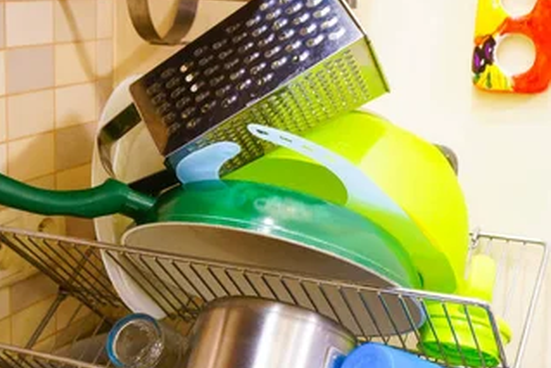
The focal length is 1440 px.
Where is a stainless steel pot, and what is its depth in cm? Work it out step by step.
Position in the image: (266, 351)
Opposite edges: (192, 342), (342, 360)
Size in pixels = √((342 − 192)² + (360 − 342)²) = 151 px
Real size ≈ 10.7 cm
Distance from the camera = focal length × real size / size in pixels = 1440 × 10.7 / 151 = 102.0 cm
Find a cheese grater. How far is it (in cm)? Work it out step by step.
Position in the image: (256, 73)
Opposite edges: (101, 142), (360, 28)
Size in pixels = √((360 − 101)² + (142 − 28)²) = 283 px
Real size ≈ 20.2 cm
Distance from the camera = focal length × real size / size in pixels = 1440 × 20.2 / 283 = 102.8 cm
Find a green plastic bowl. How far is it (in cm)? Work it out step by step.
Position in the image: (391, 175)
Opposite edges: (273, 149), (468, 234)
Size in pixels = √((468 − 273)² + (234 − 149)²) = 213 px
Real size ≈ 15.6 cm
Distance from the camera = focal length × real size / size in pixels = 1440 × 15.6 / 213 = 105.5 cm
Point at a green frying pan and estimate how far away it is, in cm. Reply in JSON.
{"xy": [221, 225], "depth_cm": 100.5}
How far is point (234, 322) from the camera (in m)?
1.03
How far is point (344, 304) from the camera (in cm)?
109.5
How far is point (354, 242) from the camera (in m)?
1.00
